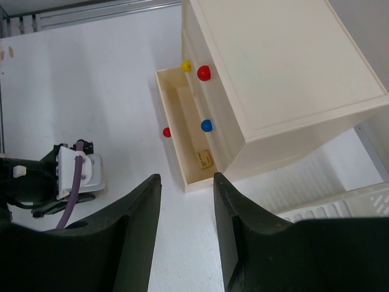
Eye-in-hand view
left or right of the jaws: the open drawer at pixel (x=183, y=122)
Left.
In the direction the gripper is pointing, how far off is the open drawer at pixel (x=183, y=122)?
About 0.275 m.
